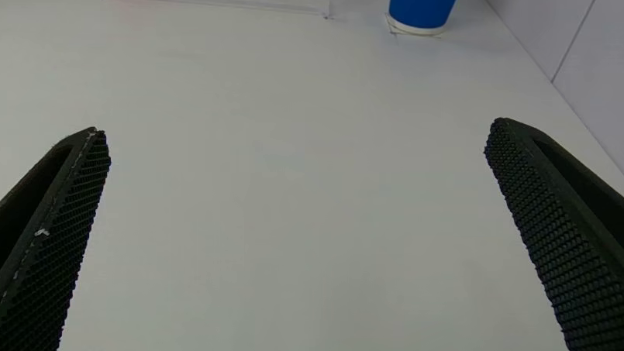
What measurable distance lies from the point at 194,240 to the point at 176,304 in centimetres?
4.2

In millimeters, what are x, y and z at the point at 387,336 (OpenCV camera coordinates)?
(35, 77, 247)

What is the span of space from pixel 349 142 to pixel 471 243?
0.352 feet

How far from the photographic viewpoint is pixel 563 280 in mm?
99

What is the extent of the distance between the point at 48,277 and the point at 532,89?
0.454 m

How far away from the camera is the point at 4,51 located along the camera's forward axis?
0.388 metres

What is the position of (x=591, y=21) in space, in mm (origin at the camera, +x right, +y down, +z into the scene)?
(225, -125, 428)

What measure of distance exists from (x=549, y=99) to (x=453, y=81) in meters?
0.081

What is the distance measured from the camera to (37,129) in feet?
1.053

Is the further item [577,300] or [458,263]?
[458,263]

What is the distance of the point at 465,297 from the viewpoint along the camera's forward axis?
10.73 inches

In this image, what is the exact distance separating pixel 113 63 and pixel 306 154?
0.184 meters

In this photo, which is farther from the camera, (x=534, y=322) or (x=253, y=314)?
(x=534, y=322)

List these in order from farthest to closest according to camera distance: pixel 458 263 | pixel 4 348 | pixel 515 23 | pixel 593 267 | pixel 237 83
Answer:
pixel 515 23 > pixel 237 83 > pixel 458 263 > pixel 593 267 > pixel 4 348

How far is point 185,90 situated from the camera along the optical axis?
382 millimetres

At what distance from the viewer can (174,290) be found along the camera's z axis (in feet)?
0.809

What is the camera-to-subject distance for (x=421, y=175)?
0.345m

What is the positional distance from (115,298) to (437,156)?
9.18 inches

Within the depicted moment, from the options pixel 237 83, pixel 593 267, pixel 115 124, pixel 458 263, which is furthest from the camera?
pixel 237 83

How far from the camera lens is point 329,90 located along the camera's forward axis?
411 millimetres

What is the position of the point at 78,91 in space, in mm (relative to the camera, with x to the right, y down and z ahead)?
(-176, -64, 362)

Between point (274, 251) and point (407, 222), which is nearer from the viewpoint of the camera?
point (274, 251)

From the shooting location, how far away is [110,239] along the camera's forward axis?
263 millimetres
